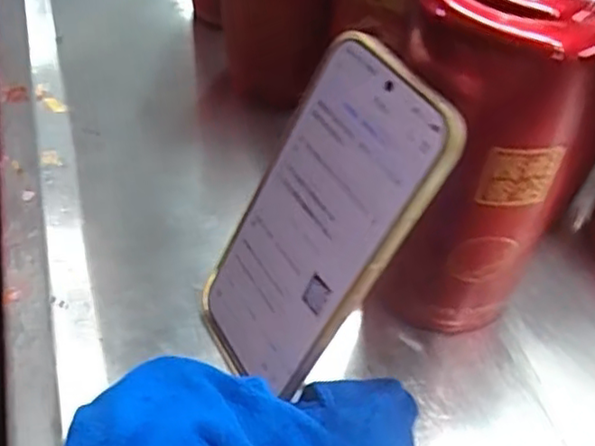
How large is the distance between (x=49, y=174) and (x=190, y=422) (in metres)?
0.210

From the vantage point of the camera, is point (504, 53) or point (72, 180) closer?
point (504, 53)

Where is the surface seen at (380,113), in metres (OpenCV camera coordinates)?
(0.032, -0.042, 0.258)

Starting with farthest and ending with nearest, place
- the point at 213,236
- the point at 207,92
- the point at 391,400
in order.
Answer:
1. the point at 207,92
2. the point at 213,236
3. the point at 391,400

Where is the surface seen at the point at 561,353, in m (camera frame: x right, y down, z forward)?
(0.133, 0.066, 0.338)

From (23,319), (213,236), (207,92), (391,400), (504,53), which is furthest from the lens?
(207,92)

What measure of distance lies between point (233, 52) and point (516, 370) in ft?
0.932

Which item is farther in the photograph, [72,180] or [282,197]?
[72,180]

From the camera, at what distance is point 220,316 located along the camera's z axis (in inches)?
13.19

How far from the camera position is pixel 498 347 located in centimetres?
33.8

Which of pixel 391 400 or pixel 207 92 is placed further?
pixel 207 92

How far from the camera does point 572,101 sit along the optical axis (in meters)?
0.245

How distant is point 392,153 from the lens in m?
0.251

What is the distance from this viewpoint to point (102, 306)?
0.348 metres

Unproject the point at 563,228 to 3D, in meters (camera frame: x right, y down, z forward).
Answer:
(0.156, 0.003, 0.392)

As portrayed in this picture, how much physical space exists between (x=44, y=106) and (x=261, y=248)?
226 millimetres

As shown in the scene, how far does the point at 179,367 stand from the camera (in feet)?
0.973

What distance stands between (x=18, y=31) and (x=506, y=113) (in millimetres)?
513

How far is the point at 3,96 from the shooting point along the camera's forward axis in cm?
44.7

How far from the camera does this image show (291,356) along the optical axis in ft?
0.966

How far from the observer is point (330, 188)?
0.279 m

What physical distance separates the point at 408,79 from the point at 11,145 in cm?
28.3

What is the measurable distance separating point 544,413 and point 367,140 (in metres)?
0.159
